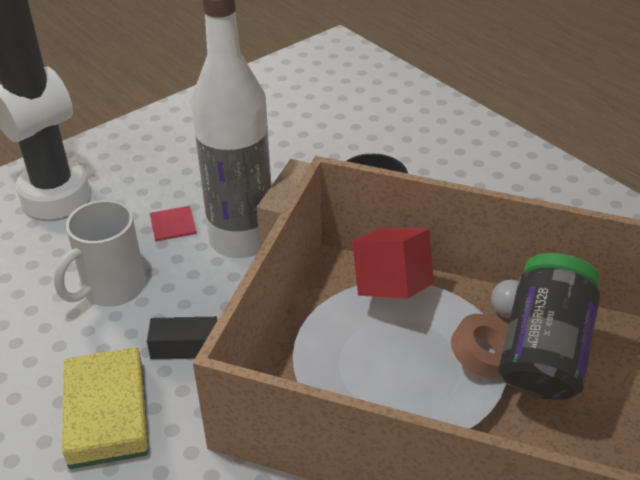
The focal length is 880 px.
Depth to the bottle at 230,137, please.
34.5 in

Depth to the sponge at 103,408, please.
31.5 in

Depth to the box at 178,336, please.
33.9 in

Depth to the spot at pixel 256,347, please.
33.2 in

